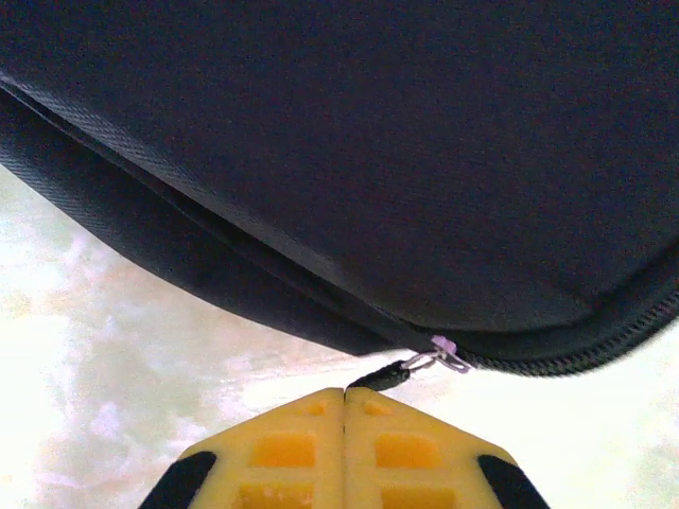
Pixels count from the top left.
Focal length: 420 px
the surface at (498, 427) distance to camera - 17.7 cm
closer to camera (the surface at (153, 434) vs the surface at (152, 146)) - the surface at (152, 146)
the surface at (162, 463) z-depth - 16.4 cm
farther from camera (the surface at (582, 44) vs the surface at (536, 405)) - the surface at (536, 405)
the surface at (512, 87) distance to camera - 12.4 cm
